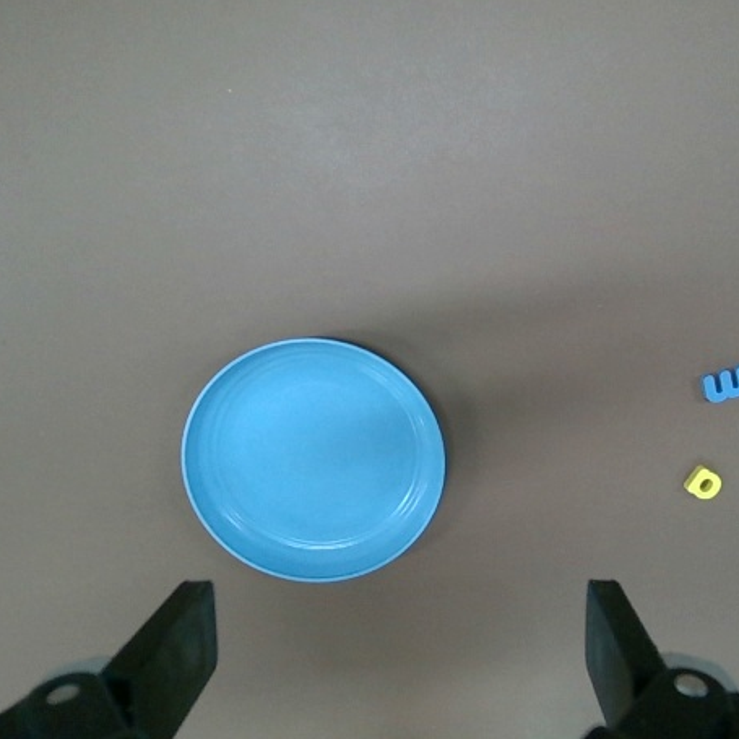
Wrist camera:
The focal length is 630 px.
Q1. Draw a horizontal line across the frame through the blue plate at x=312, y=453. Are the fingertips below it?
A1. yes

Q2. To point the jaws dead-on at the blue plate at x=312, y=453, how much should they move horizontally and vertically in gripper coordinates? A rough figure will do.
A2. left: 9 cm; down: 4 cm

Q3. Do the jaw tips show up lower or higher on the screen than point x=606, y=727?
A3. higher

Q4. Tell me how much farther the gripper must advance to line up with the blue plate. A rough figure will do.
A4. 33 cm

